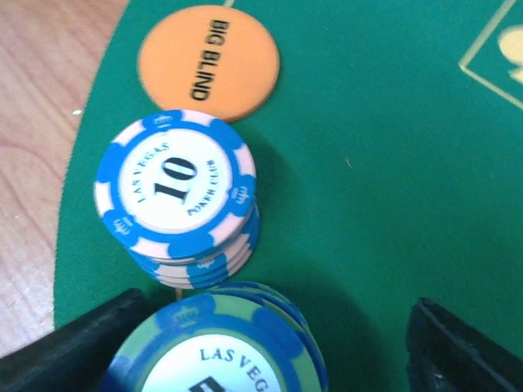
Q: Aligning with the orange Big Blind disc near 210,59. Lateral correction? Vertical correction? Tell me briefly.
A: Approximately 2.6 cm left and 6.0 cm up.
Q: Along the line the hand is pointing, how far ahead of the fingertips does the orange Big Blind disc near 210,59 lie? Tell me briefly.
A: 5.8 cm forward.
